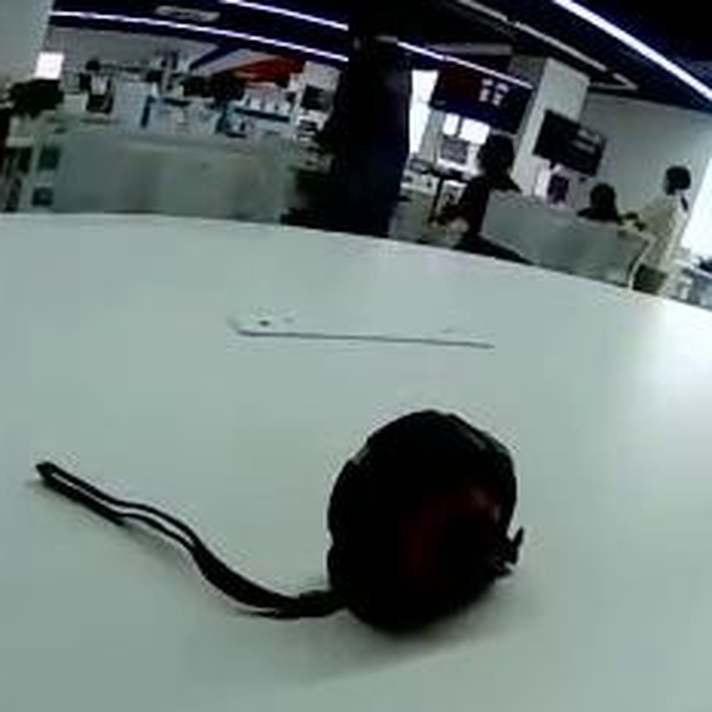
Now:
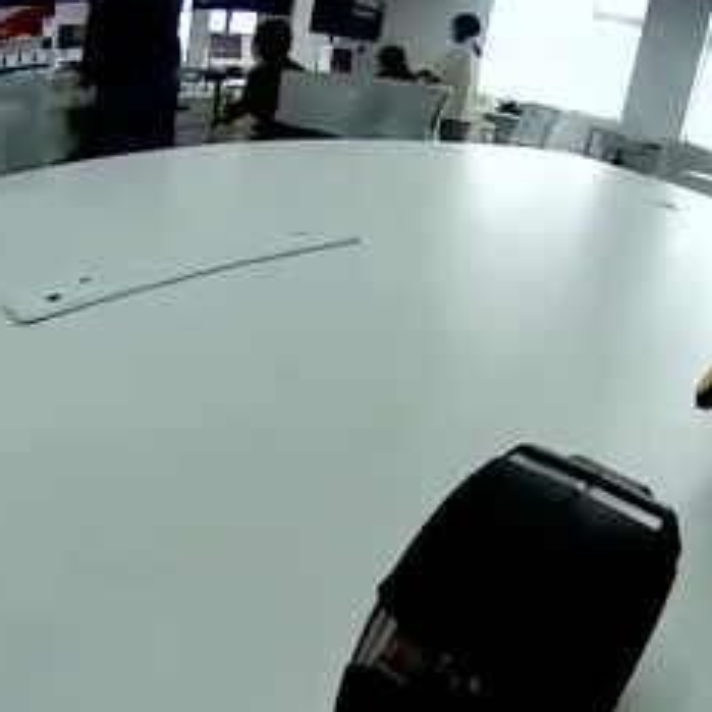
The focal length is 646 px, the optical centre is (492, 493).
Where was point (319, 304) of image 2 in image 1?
[442, 378]
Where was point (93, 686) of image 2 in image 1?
[236, 495]
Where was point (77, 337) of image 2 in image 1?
[278, 362]
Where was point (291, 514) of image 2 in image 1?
hidden
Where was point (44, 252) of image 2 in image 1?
[260, 290]
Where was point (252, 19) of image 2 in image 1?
[481, 130]
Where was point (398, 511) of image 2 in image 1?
hidden
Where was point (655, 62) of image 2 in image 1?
out of view
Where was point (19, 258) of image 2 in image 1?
[246, 290]
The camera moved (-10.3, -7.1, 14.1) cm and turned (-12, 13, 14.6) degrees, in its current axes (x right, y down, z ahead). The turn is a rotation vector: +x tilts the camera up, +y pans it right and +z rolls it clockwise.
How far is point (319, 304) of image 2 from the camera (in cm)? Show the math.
In image 1: (442, 378)
Lens distortion: too large to triangulate
Depth by eye ~ 38.0 cm
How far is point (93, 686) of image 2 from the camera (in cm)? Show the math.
In image 1: (236, 495)
Lens distortion: too large to triangulate
Depth by eye ~ 14.3 cm
